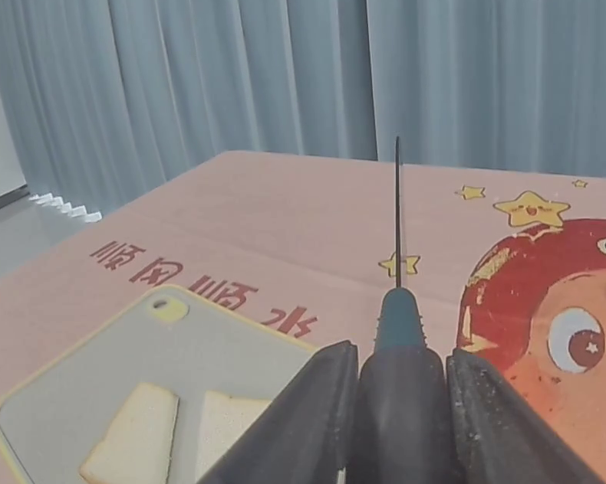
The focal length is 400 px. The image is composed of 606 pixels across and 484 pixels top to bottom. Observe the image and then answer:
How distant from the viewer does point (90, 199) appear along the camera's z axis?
226.0cm

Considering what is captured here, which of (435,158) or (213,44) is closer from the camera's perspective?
(435,158)

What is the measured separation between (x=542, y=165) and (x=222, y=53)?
107.8 cm

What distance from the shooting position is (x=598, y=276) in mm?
280

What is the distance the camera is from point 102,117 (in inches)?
70.94

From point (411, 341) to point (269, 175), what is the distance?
20.51 inches

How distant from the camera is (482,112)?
0.906m

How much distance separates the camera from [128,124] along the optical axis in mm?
1711

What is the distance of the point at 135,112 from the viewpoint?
166.1 cm

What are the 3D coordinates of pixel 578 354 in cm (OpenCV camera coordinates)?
(17.9, 8.6, 23.1)

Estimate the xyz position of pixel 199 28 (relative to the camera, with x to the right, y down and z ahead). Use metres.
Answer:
(-0.383, -0.702, 1.246)

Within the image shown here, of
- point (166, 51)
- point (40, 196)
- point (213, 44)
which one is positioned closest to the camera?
point (213, 44)

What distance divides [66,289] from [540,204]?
521 mm

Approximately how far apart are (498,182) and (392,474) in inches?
18.11

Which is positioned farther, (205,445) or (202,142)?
(202,142)

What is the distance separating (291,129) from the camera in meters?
1.238

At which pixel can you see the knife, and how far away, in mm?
[403,434], 76 mm

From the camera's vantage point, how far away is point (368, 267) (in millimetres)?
366
